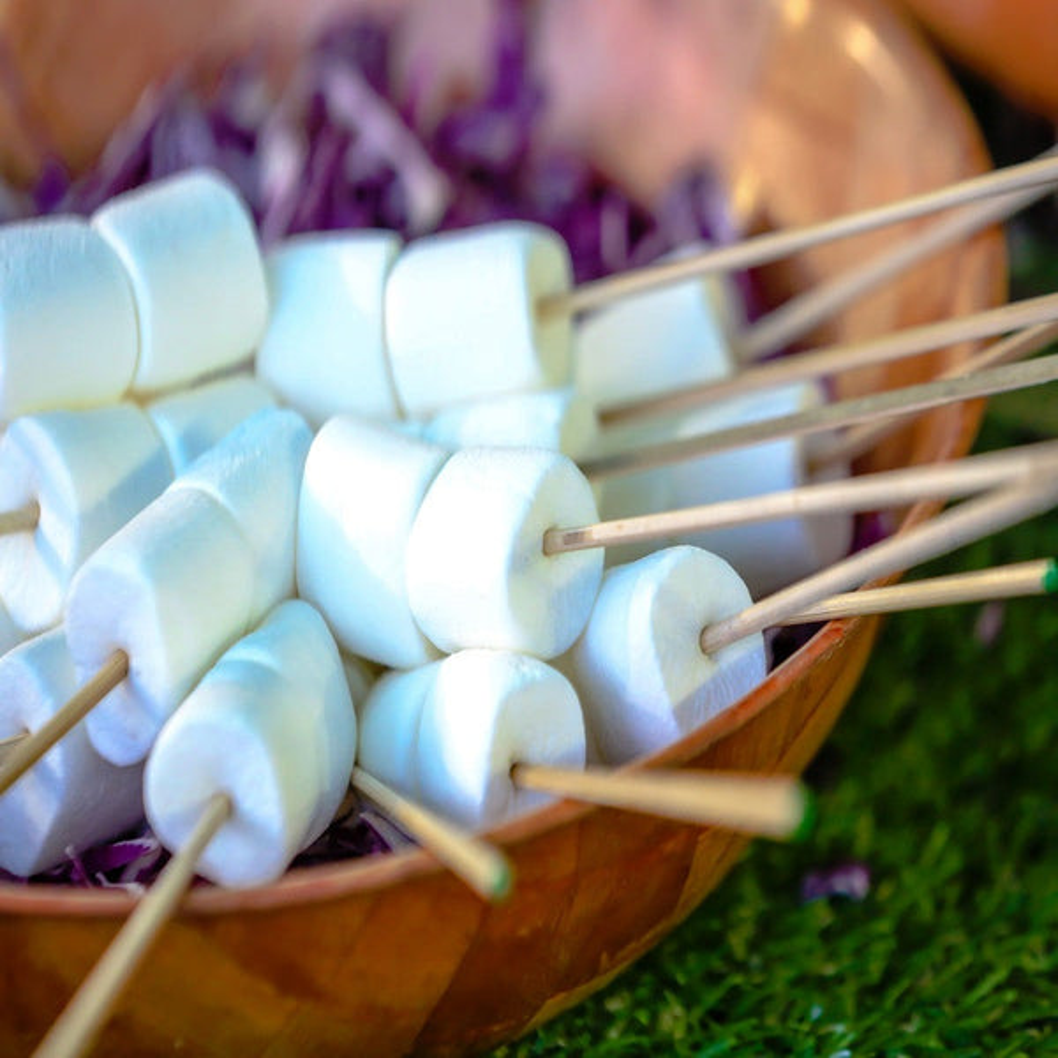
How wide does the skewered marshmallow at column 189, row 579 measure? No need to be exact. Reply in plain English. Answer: Something like 2 centimetres.
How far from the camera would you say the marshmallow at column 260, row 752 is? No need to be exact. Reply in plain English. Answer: Approximately 27 centimetres.
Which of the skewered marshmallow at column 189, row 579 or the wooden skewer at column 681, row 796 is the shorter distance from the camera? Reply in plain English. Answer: It looks like the wooden skewer is nearer.
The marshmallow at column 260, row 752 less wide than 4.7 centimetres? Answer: yes
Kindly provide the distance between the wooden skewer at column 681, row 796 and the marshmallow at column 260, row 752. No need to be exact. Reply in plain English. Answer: It's about 6 centimetres.
